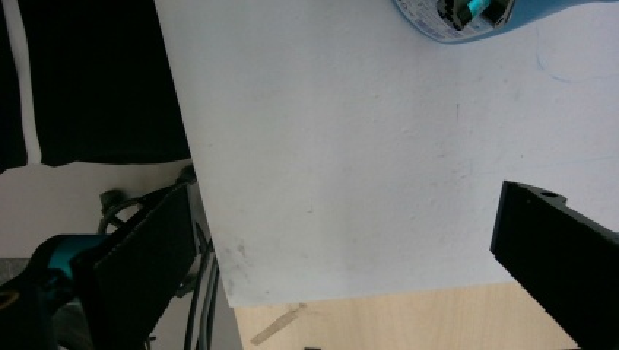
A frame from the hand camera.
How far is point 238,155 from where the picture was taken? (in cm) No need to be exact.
28 centimeters.
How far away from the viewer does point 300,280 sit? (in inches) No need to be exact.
13 inches.
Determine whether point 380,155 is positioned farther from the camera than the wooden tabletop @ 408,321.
No.
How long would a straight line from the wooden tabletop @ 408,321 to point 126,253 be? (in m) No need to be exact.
0.35 meters.
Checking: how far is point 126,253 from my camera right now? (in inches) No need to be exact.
3 inches.
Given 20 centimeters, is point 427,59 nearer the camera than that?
No.
